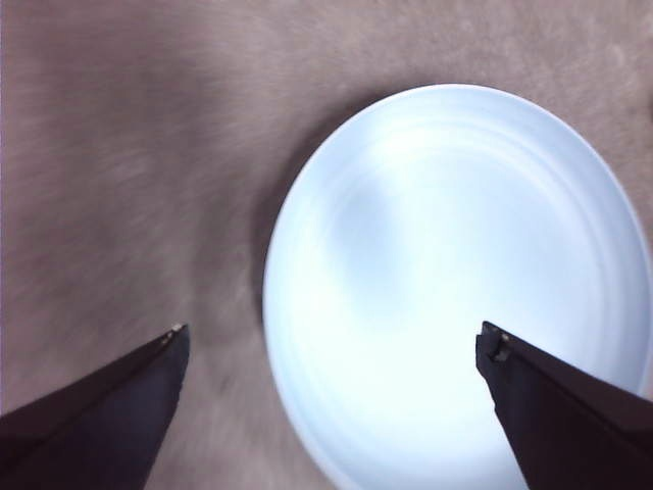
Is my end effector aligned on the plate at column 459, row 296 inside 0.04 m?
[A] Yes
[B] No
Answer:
[B]
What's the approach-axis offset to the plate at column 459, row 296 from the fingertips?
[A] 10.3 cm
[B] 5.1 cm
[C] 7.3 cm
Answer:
[A]
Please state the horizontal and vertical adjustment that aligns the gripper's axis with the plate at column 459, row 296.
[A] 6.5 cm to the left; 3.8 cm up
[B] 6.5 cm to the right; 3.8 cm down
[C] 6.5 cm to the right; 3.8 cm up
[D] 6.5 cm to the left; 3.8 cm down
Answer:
[B]
